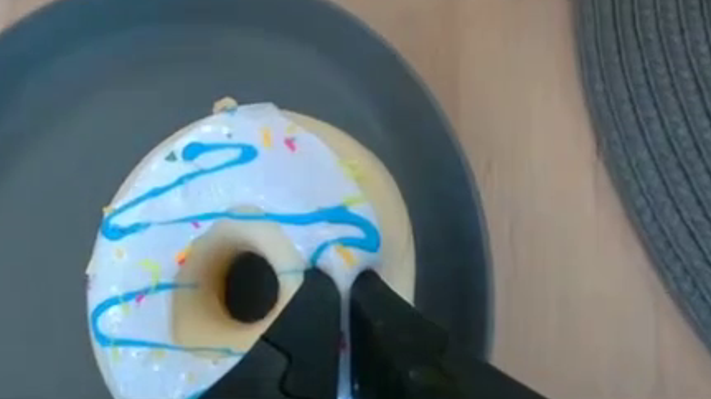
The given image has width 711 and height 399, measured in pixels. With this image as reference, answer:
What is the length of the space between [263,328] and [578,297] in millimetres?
79

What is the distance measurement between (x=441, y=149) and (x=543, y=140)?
3.2 cm

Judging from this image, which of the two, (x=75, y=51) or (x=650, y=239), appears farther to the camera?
(x=75, y=51)

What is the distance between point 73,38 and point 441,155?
13.0cm

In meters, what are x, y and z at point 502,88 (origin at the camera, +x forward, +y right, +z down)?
(0.159, 0.041, -0.031)

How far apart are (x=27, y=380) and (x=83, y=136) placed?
3.17 inches

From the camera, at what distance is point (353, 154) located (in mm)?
117

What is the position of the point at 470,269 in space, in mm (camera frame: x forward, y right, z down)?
(130, 26, 17)

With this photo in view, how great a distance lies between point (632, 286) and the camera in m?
0.140

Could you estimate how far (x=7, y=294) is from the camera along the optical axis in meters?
0.161

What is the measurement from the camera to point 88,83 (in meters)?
0.177

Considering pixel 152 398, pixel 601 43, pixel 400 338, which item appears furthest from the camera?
pixel 601 43

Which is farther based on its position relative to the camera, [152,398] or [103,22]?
[103,22]

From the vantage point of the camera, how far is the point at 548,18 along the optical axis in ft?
0.534

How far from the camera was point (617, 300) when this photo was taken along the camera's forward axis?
0.140 metres

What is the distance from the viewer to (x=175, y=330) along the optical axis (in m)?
0.111

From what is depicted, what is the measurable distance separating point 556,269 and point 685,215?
0.033 m

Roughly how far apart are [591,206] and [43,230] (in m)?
0.164

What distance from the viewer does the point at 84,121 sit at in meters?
0.174

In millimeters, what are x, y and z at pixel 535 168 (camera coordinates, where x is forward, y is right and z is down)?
(151, 47, -8)

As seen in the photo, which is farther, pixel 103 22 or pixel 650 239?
pixel 103 22

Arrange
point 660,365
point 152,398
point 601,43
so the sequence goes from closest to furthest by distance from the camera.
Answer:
point 152,398 < point 660,365 < point 601,43

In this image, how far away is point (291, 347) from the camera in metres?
0.073
